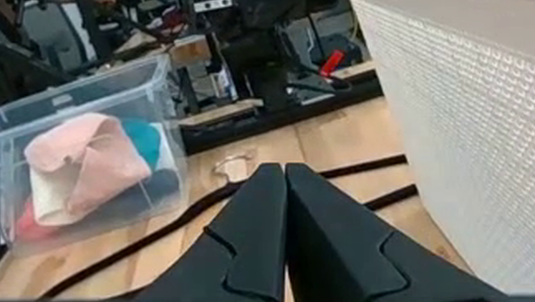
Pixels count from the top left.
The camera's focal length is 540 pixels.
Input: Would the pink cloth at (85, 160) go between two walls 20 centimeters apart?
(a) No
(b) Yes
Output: b
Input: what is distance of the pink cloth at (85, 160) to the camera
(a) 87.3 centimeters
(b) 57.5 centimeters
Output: b
